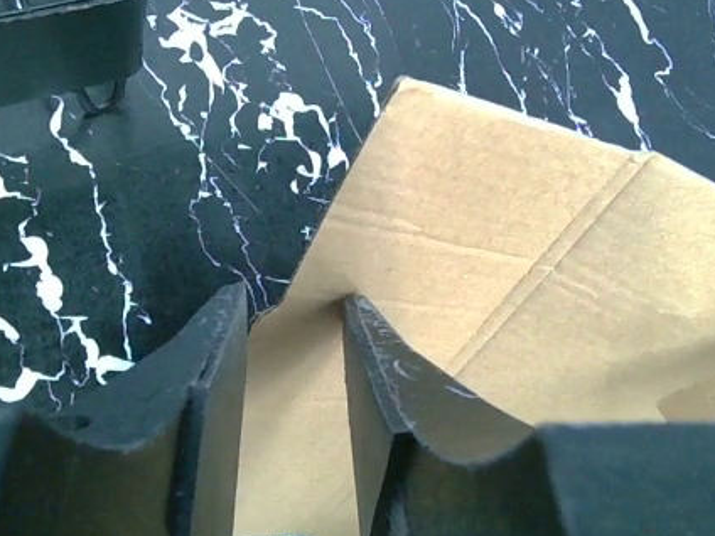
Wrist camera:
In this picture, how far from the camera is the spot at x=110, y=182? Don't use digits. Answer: two hundred forty-three millimetres
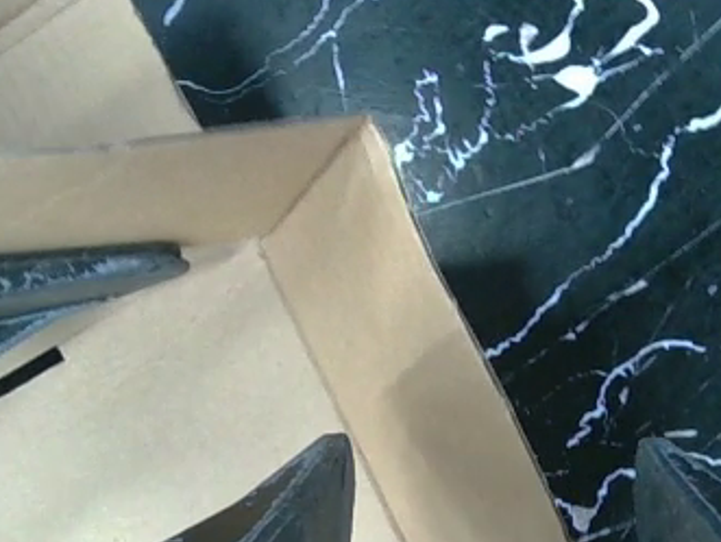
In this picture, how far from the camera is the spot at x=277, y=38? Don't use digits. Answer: two hundred thirty millimetres
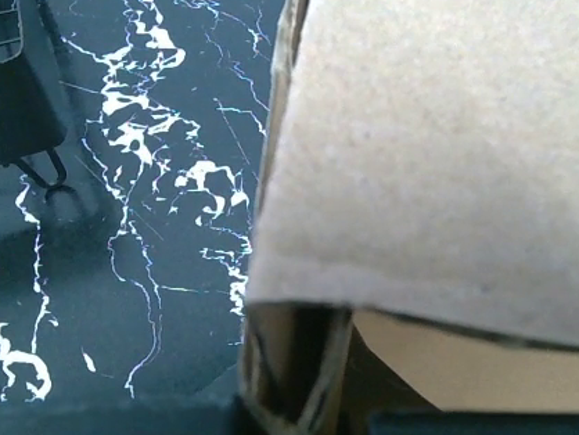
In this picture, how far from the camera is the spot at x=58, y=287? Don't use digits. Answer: two hundred fifty-five millimetres
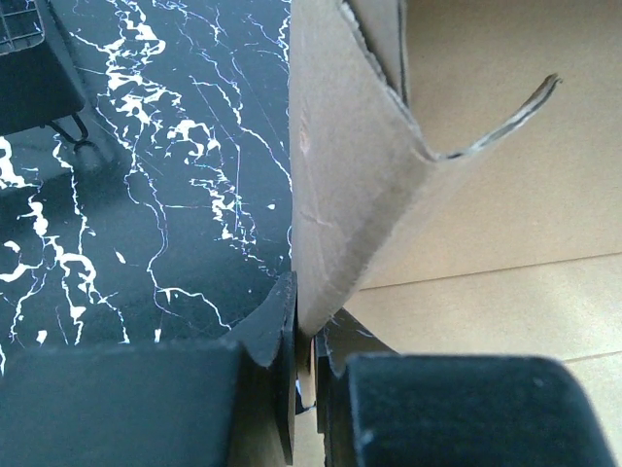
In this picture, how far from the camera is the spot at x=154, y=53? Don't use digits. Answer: three hundred thirty-eight millimetres
